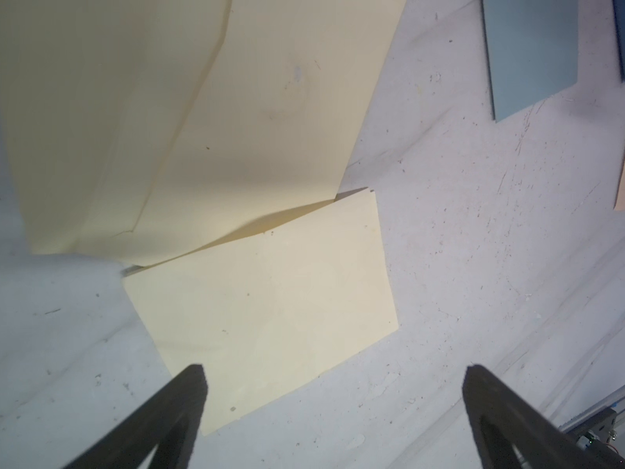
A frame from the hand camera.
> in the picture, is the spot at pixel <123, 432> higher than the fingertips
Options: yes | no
no
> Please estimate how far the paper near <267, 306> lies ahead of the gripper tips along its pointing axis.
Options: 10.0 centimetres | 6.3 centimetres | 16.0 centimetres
6.3 centimetres
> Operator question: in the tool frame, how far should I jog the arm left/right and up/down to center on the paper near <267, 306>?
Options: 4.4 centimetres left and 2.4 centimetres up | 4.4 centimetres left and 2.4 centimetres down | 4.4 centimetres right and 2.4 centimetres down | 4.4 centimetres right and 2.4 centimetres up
4.4 centimetres left and 2.4 centimetres down
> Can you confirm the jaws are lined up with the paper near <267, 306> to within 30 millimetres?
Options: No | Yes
No
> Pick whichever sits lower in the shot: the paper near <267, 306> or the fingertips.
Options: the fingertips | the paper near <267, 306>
the fingertips
